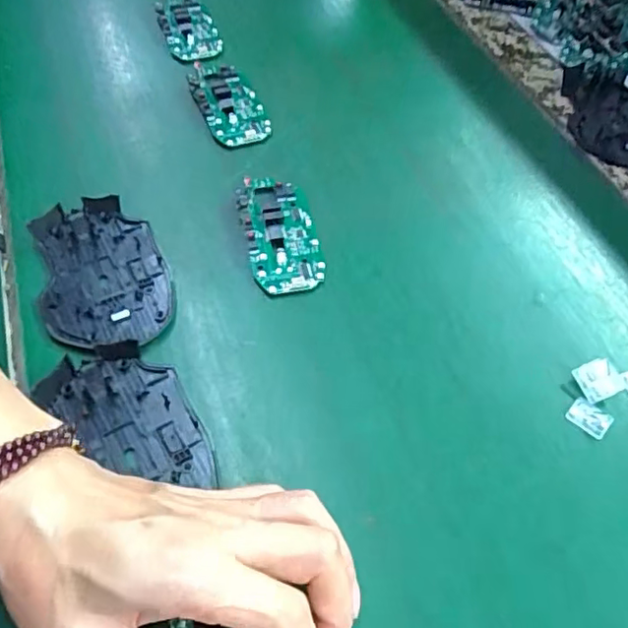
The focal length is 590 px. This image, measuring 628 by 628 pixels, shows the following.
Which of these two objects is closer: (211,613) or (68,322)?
(211,613)

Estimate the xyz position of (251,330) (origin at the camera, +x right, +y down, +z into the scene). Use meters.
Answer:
(-0.037, 0.010, 0.349)

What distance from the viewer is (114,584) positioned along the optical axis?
0.202 m

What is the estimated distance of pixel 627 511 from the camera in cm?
29.0

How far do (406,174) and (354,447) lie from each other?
21.3 centimetres

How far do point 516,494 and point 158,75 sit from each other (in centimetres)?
40.1

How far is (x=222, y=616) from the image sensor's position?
20.7 centimetres

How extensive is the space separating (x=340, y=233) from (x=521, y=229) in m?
0.120

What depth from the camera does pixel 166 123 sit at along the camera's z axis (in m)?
0.446

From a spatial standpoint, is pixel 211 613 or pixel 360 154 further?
pixel 360 154

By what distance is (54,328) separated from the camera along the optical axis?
1.109 ft

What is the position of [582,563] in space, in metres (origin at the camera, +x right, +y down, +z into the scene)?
(0.125, 0.116, 0.275)

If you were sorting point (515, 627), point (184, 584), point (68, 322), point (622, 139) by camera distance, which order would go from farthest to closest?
point (622, 139), point (68, 322), point (515, 627), point (184, 584)

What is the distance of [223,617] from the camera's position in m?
0.208

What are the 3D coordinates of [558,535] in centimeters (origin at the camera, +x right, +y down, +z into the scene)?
(11.7, 10.6, 28.3)

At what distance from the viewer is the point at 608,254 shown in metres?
0.383

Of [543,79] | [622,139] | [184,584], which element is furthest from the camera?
[543,79]

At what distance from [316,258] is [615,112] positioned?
269 millimetres

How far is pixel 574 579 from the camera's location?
0.888 feet

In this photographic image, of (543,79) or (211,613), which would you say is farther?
(543,79)

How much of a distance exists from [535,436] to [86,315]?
25.9 cm

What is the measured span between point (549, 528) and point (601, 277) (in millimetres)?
167

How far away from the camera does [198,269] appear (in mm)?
368
